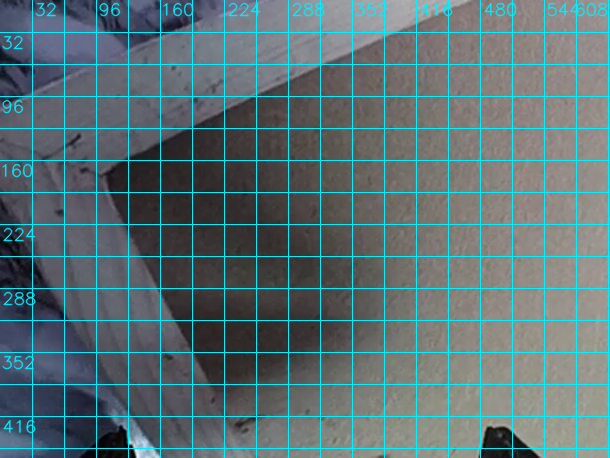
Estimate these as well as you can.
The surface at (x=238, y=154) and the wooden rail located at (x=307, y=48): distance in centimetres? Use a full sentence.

A straight line from the surface at (x=238, y=154) to the wooden rail located at (x=307, y=48) would be 2.5 centimetres long.

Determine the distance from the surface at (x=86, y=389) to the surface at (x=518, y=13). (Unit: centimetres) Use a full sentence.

The surface at (x=518, y=13) lies at a distance from the surface at (x=86, y=389) of about 14.7 centimetres.

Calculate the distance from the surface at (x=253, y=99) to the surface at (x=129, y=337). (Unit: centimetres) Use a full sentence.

As the crow flies, the surface at (x=253, y=99) to the surface at (x=129, y=337) is 4.8 centimetres.

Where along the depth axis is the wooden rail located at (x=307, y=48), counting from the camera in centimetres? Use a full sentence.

The range from the camera to the wooden rail located at (x=307, y=48) is 10.0 centimetres.

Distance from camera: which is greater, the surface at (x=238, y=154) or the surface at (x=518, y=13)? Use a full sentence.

Of the surface at (x=238, y=154) and the surface at (x=518, y=13), the more distant from the viewpoint is the surface at (x=518, y=13).

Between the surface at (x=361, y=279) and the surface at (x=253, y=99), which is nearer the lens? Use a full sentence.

Between the surface at (x=253, y=99) and the surface at (x=361, y=279), the one that comes first in depth is the surface at (x=253, y=99).

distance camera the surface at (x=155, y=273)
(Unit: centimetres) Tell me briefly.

The depth of the surface at (x=155, y=273) is 9.0 centimetres.

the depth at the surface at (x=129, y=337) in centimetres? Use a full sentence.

The surface at (x=129, y=337) has a depth from the camera of 8.7 centimetres.

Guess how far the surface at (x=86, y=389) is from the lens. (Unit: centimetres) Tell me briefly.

The depth of the surface at (x=86, y=389) is 9.2 centimetres.

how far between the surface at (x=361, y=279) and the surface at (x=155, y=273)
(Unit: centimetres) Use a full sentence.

As the crow flies, the surface at (x=361, y=279) to the surface at (x=155, y=273) is 4.8 centimetres.

